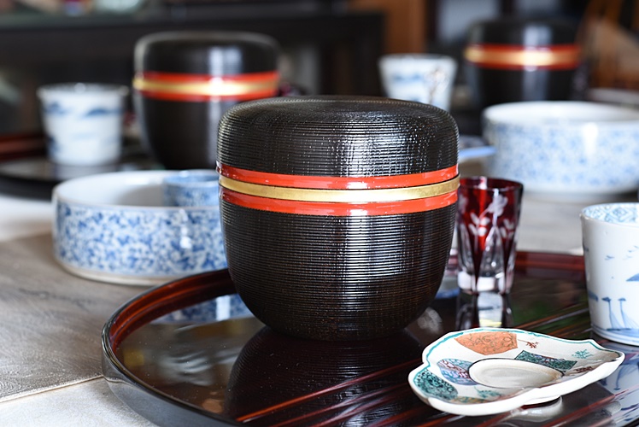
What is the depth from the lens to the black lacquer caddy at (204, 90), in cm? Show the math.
Edges: (133, 90), (278, 90)
Physical size across the view ≈ 12.9 cm
Apparent size = 278 − 133 = 145 px
Focal length ≈ 1330 px
Depth = focal length × physical size ÷ apparent size = 1330 × 12.9 ÷ 145 = 118.3 cm
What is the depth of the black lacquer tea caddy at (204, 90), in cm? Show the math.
Edges: (133, 90), (278, 90)
Physical size across the view ≈ 12.9 cm
Apparent size = 278 − 133 = 145 px
Depth = focal length × physical size ÷ apparent size = 1330 × 12.9 ÷ 145 = 118.3 cm
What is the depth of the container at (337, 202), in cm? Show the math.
Edges: (337, 95), (337, 340)
Physical size across the view ≈ 13.0 cm
Apparent size = 340 − 95 = 245 px
Depth = focal length × physical size ÷ apparent size = 1330 × 13.0 ÷ 245 = 70.6 cm
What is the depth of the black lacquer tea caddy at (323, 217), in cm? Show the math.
Edges: (337, 96), (337, 340)
Physical size across the view ≈ 13.0 cm
Apparent size = 340 − 96 = 244 px
Depth = focal length × physical size ÷ apparent size = 1330 × 13.0 ÷ 244 = 70.9 cm
